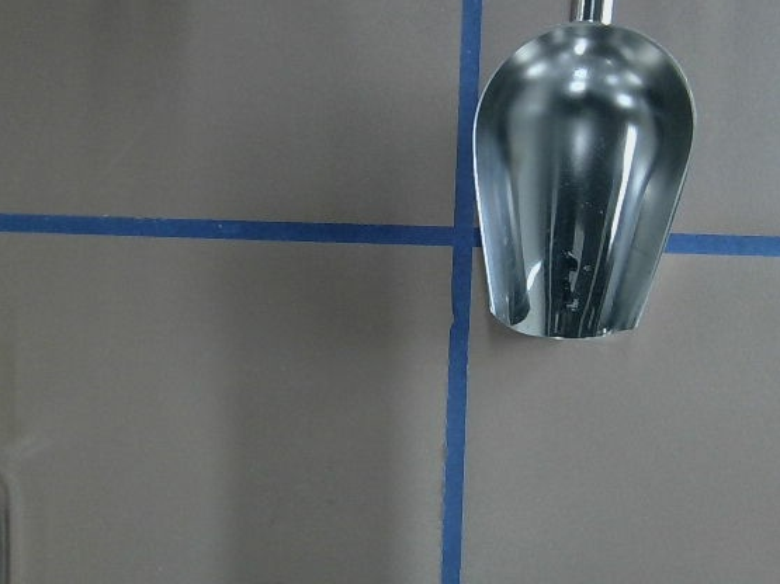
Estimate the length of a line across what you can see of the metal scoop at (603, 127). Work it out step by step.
Actual size ≈ 9.5 cm
Edges: (480, 104), (689, 144)
Size in the image = √((689 − 480)² + (144 − 104)²) = 213 px
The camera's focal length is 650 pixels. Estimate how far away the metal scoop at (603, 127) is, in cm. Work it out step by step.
Depth = focal length × actual size ÷ size in the image = 650 × 9.5 ÷ 213 = 29.0 cm
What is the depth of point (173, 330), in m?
0.341
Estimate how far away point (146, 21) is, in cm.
34.3
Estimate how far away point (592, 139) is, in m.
0.294
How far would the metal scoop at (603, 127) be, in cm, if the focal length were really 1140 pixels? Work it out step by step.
Depth = focal length × actual size ÷ size in the image = 1140 × 9.5 ÷ 213 = 50.8 cm
